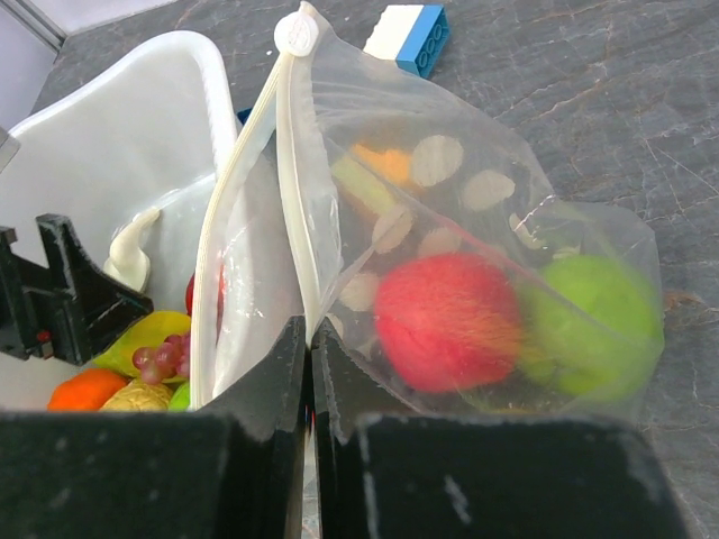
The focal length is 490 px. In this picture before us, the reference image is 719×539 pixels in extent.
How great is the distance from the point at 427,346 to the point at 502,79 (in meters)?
0.281

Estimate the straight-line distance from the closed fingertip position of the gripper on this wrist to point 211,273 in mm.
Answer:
101

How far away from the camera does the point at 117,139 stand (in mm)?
448

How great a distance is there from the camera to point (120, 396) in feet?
1.155

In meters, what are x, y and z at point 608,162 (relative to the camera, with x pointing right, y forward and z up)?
(0.176, 0.363, 0.076)

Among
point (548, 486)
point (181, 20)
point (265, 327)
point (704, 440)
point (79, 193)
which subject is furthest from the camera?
point (181, 20)

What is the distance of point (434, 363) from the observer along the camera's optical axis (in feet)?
0.809

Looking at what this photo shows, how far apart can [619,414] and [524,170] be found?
0.600ft

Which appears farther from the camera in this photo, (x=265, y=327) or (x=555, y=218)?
(x=555, y=218)

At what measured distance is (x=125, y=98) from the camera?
414 mm

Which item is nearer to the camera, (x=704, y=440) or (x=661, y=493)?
(x=661, y=493)

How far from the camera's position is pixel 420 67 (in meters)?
0.443

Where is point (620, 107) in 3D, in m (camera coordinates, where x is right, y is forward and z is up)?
(0.192, 0.377, 0.120)

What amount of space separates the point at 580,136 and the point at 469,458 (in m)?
0.396

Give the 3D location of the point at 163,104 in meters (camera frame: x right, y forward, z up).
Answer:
(-0.178, 0.424, 0.149)

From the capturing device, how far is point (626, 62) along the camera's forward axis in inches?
15.32

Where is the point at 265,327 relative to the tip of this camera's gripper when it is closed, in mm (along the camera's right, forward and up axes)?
(-30, 81, -10)

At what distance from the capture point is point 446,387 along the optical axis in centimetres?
24.7

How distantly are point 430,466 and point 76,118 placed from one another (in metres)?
0.493

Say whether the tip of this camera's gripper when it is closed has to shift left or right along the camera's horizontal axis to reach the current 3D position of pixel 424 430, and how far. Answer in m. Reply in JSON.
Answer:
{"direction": "right", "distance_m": 0.020}

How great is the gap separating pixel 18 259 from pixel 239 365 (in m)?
0.176

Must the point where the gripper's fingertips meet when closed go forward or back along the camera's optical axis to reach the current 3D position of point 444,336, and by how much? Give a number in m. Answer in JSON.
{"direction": "forward", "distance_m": 0.099}

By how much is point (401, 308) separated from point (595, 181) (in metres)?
0.200

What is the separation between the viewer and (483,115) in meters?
0.410

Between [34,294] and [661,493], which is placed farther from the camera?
[34,294]

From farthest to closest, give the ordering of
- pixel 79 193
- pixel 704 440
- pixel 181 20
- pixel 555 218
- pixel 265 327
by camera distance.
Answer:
pixel 181 20
pixel 79 193
pixel 555 218
pixel 704 440
pixel 265 327

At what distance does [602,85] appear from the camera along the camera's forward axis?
388mm
